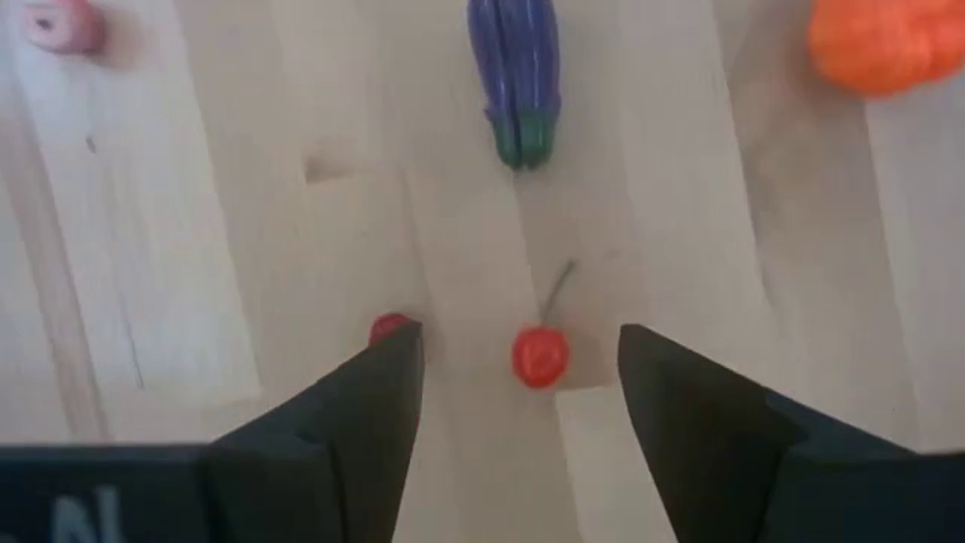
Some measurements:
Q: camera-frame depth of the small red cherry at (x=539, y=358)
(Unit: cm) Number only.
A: 19
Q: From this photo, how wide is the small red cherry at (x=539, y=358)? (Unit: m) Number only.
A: 0.02
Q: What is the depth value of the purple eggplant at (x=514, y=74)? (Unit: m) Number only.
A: 0.18
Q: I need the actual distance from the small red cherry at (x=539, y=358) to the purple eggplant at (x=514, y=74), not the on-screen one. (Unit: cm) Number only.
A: 11
